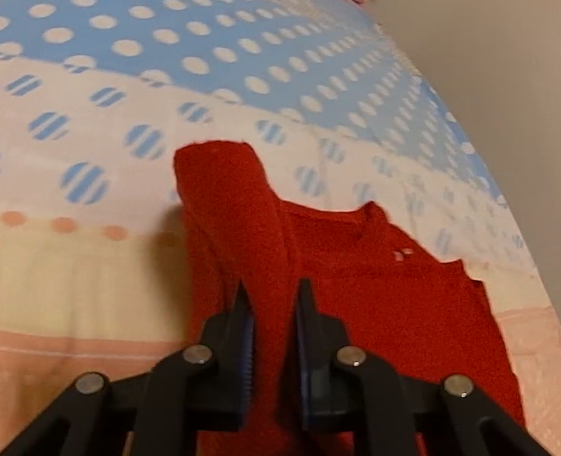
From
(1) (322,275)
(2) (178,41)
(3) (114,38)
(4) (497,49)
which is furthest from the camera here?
(4) (497,49)

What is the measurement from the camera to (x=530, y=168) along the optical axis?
1144mm

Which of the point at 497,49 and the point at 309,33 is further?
the point at 497,49

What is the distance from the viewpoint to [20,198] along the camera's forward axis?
16.8 centimetres

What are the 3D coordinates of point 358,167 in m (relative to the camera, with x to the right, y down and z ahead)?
(0.083, -0.063, 0.361)

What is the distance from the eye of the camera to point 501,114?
49.80 inches

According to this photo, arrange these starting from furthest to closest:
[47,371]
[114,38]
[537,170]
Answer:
1. [537,170]
2. [114,38]
3. [47,371]

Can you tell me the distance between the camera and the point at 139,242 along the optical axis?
20.0cm

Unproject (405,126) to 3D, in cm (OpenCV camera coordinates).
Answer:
(19.8, -15.7, 51.5)

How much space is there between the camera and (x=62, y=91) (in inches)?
8.72

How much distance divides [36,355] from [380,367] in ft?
0.525

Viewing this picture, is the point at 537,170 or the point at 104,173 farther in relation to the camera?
the point at 537,170

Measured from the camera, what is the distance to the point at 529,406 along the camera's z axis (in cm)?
30.7

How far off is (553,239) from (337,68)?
113.3cm

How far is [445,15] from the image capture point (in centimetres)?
146.3

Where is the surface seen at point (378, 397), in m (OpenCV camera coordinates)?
(0.020, 0.035, 0.065)

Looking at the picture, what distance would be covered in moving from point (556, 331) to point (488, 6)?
156.7 centimetres

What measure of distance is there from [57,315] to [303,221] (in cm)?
18.8

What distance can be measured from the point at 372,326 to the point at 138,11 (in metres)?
0.413

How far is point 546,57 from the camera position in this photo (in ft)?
3.380

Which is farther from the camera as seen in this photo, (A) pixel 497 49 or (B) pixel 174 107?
(A) pixel 497 49

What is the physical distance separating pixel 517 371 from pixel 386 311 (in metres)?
0.248

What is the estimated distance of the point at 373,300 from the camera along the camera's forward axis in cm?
26.7
